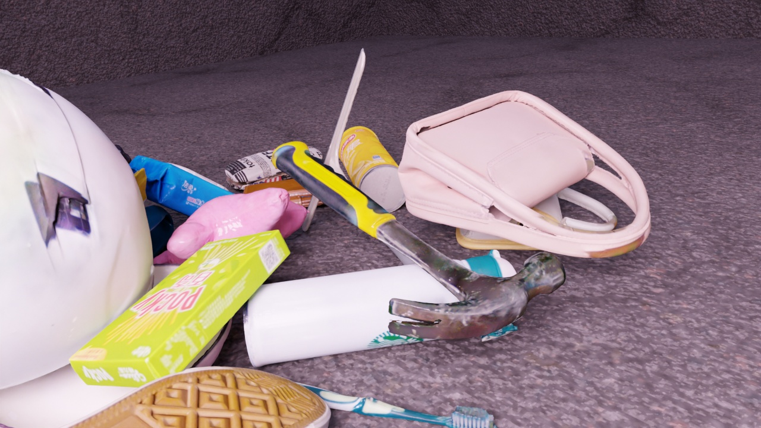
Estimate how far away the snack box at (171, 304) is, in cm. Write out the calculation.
Edge pixels: (93, 385), (277, 230)
Actual span across the view ≈ 18.2 cm
Apparent span = √((277 − 93)² + (385 − 230)²) = 241 px
Focal length ≈ 550 px
Depth = focal length × actual span ÷ apparent span = 550 × 18.2 ÷ 241 = 41.5 cm
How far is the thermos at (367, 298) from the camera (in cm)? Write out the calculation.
Edge pixels: (243, 314), (514, 273)
Actual span across the view ≈ 22.7 cm
Apparent span = √((514 − 243)² + (314 − 273)²) = 274 px
Depth = focal length × actual span ÷ apparent span = 550 × 22.7 ÷ 274 = 45.6 cm
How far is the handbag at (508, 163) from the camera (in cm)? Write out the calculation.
Edge pixels: (400, 163), (648, 196)
Actual span across the view ≈ 25.3 cm
Apparent span = √((648 − 400)² + (196 − 163)²) = 250 px
Depth = focal length × actual span ÷ apparent span = 550 × 25.3 ÷ 250 = 55.7 cm
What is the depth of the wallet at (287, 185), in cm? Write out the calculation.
Edge pixels: (244, 187), (309, 202)
Actual span across the view ≈ 9.5 cm
Apparent span = √((309 − 244)² + (202 − 187)²) = 67 px
Depth = focal length × actual span ÷ apparent span = 550 × 9.5 ÷ 67 = 78.0 cm
